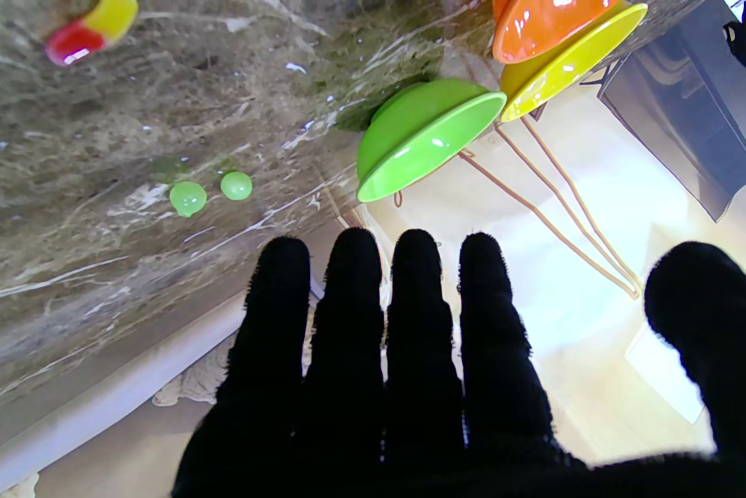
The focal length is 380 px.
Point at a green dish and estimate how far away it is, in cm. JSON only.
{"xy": [438, 113], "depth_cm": 25.9}
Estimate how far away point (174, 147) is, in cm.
19.5
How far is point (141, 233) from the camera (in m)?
0.262
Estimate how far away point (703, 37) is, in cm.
108.9
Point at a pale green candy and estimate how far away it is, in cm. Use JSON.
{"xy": [186, 192], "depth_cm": 22.6}
